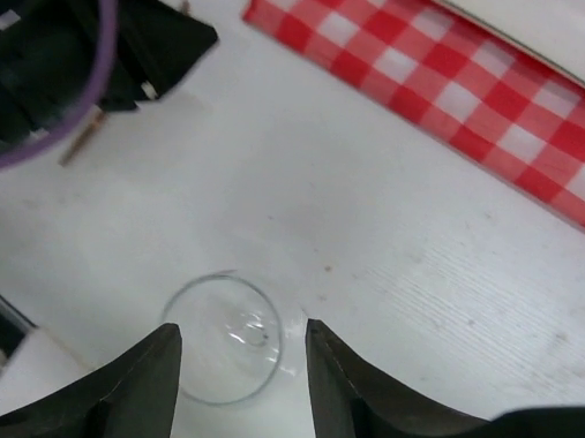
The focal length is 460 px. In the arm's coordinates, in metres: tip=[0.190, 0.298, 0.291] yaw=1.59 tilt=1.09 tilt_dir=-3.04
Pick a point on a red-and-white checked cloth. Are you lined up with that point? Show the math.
Red-and-white checked cloth: at (503, 108)
Where the gripper would land if lowered vertically: (299, 355)
Gap right in the image ≈ 0.184 m
Gap up in the image ≈ 0.206 m
Image right, in the arm's axes = (cos(yaw), sin(yaw)) = (cos(1.59), sin(1.59)) = (-0.019, 1.000)
Image up, in the arm's axes = (-sin(yaw), cos(yaw)) = (-1.000, -0.019)
Move = gap right · image right + gap up · image up = 0.184 · (-0.019, 1.000) + 0.206 · (-1.000, -0.019) = (-0.209, 0.180) m
New position = tip + move = (0.190, 0.298) + (-0.209, 0.180) = (-0.019, 0.478) m
Length of the move = √((-0.209)² + 0.180²) = 0.276 m
Lined up (within 0.02 m)? 0.276 ≥ 0.02, so no
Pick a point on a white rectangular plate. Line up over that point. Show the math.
White rectangular plate: at (572, 32)
Where the gripper would land if lowered vertically: (299, 355)
Gap right in the image ≈ 0.250 m
Gap up in the image ≈ 0.275 m
Image right, in the arm's axes = (cos(yaw), sin(yaw)) = (cos(1.59), sin(1.59)) = (-0.019, 1.000)
Image up, in the arm's axes = (-sin(yaw), cos(yaw)) = (-1.000, -0.019)
Move = gap right · image right + gap up · image up = 0.250 · (-0.019, 1.000) + 0.275 · (-1.000, -0.019) = (-0.280, 0.245) m
New position = tip + move = (0.190, 0.298) + (-0.280, 0.245) = (-0.090, 0.543) m
Length of the move = √((-0.280)² + 0.245²) = 0.372 m
Already lined up (within 0.02 m)? 0.372 ≥ 0.02, so no
